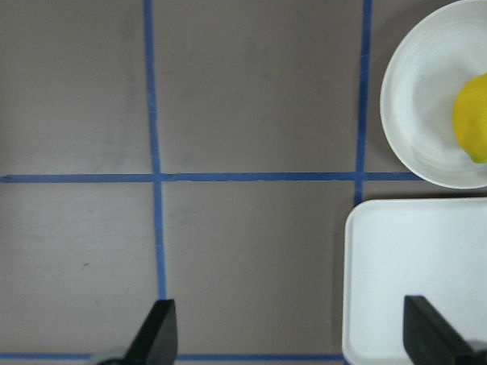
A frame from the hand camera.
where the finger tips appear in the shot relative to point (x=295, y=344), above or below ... above
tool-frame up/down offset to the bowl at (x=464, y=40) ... 17.3 cm up
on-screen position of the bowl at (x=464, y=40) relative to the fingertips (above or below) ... above
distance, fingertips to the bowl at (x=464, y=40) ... 38.5 cm
